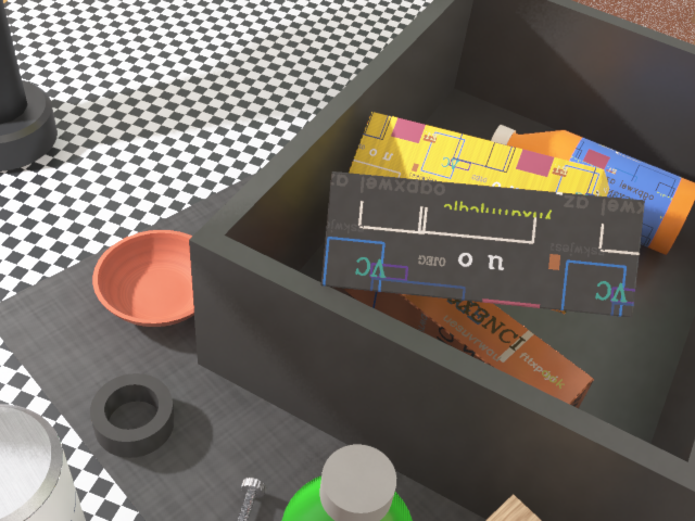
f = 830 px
Where along the depth axis is the bowl @ x=147, y=278, counting from the camera, in centimeters? Return JSON.
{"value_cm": 59.9}
Can you tell if the bolt @ x=251, y=493 is closer to the camera than pixel x=129, y=251? Return JSON.
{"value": true}
Tell me the distance from the camera to the box @ x=483, y=243. In centimeters, please. Return JSON.
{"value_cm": 44.5}
how far is the bolt @ x=251, y=493 from pixel x=288, y=259 in real life
In centimeters, please. Return JSON.
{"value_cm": 16.8}
Pixel x=691, y=175 nearer to the lens than pixel x=653, y=361? Return JSON.
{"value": false}
In the actual world, the box @ x=483, y=243 is how far from pixel x=653, y=361, in centimeters? Return JSON.
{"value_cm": 22.2}
In this image, which is closer: pixel x=352, y=479 or pixel x=288, y=259? Return JSON.
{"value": "pixel x=352, y=479"}
What's the camera depth reading for pixel x=670, y=278, in centimeters? Return JSON.
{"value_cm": 64.8}
